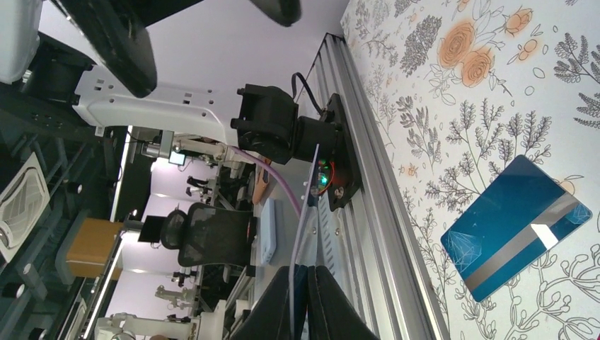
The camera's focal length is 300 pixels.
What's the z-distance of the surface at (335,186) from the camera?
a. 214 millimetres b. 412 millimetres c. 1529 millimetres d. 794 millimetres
b.
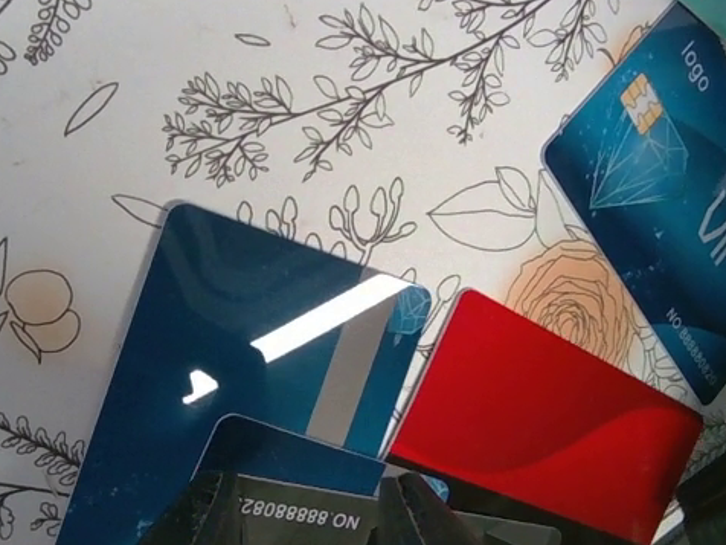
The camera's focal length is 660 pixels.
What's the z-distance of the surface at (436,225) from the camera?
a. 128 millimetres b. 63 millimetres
a.
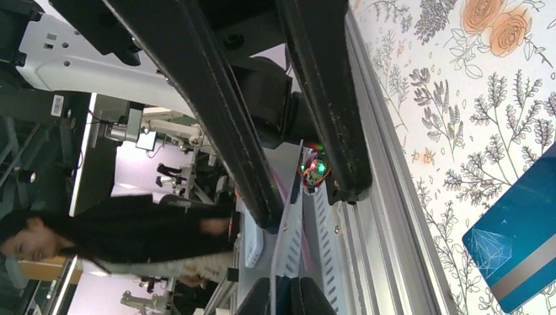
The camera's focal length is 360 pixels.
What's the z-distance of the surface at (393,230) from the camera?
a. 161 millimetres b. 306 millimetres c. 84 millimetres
b.
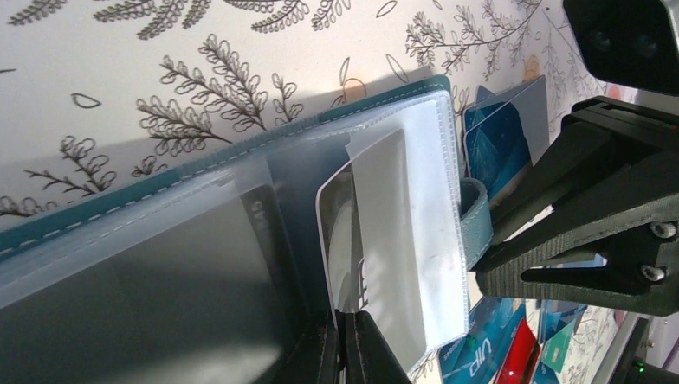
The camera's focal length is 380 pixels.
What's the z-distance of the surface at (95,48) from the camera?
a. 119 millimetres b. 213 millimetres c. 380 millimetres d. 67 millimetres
d.
